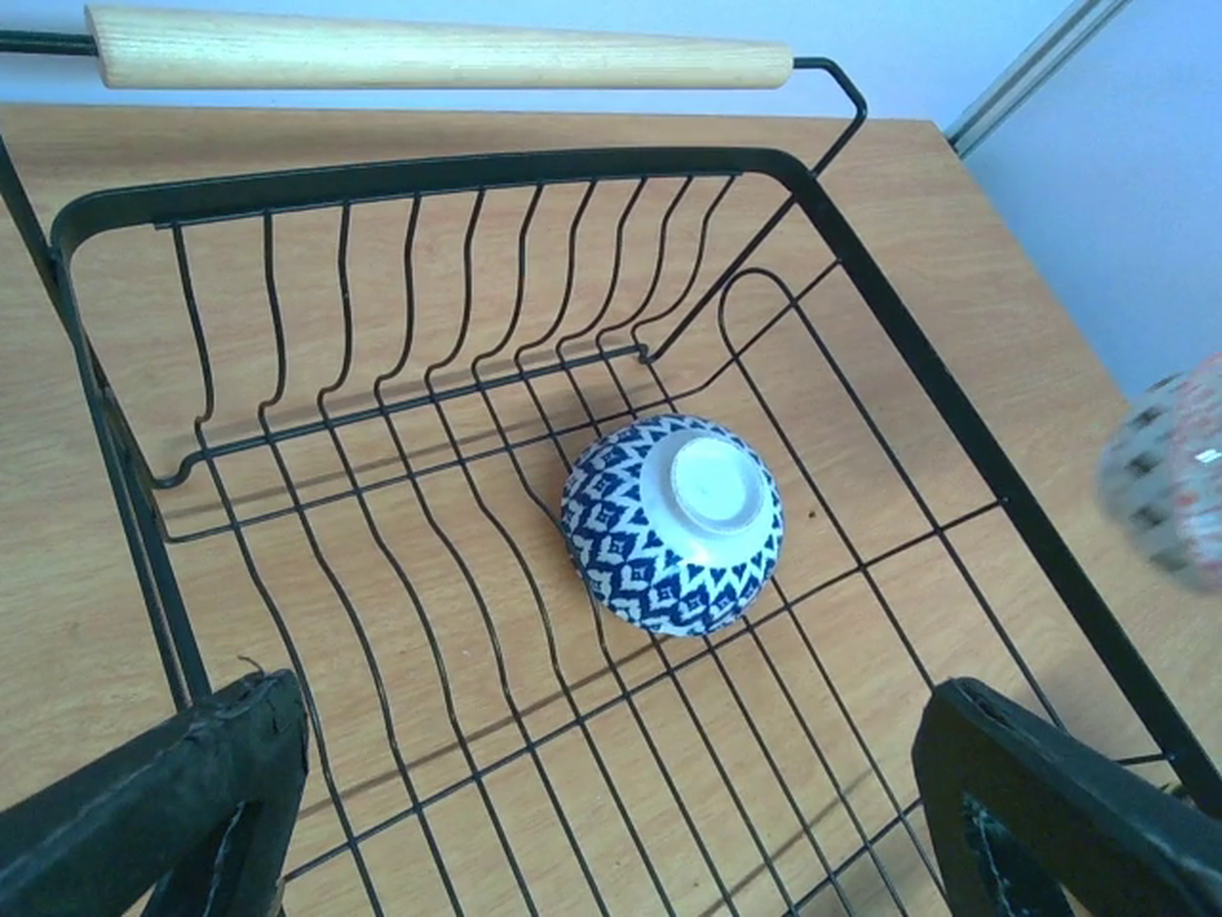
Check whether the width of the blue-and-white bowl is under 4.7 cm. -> no
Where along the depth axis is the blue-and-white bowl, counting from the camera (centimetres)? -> around 33.8 cm
